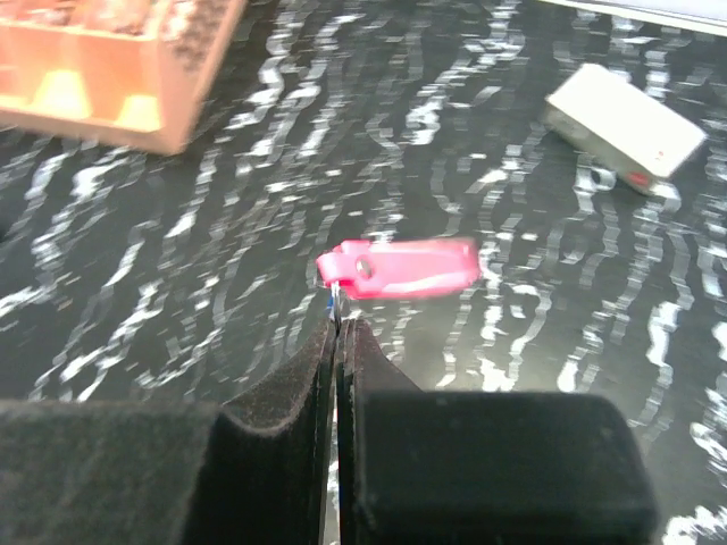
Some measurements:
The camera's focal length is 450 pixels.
closest to cam between the white rectangular box located at (640, 139) and the pink key?

pink key

Report the longest visible dimension of the white rectangular box located at (640, 139). I need it in inches. Number only.

4.6

